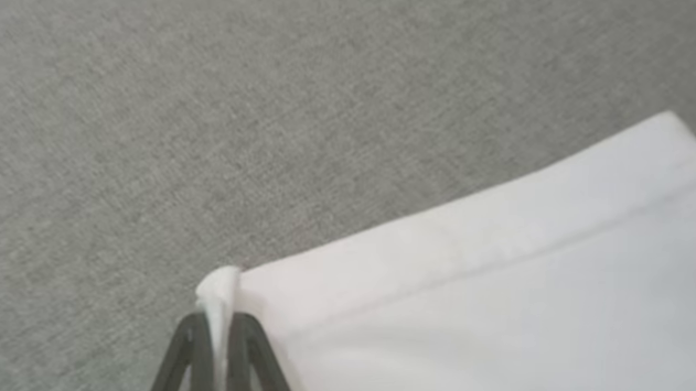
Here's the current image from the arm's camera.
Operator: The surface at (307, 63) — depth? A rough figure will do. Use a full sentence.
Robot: The distance from the camera to the surface at (307, 63) is 142 millimeters.
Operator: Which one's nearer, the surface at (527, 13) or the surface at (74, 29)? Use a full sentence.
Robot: Of the surface at (527, 13) and the surface at (74, 29), the lower depth value goes to the surface at (74, 29).
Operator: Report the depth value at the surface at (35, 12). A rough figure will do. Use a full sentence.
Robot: The z-distance from the camera to the surface at (35, 12) is 142 millimeters.
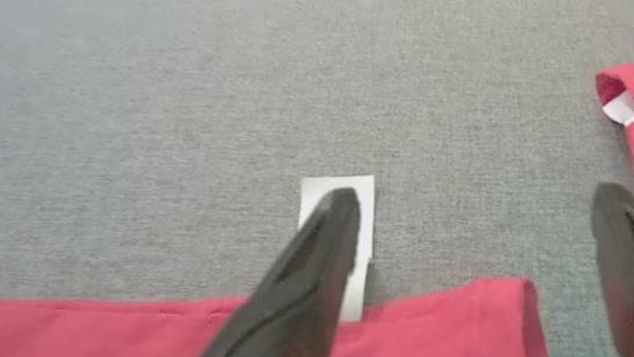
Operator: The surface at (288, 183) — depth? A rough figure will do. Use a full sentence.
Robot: The distance from the camera to the surface at (288, 183) is 217 millimeters.
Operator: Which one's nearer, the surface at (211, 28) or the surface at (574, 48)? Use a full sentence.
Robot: Of the surface at (211, 28) and the surface at (574, 48), the lower depth value goes to the surface at (574, 48).
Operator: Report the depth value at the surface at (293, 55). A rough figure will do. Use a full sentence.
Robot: The z-distance from the camera to the surface at (293, 55) is 271 millimeters.
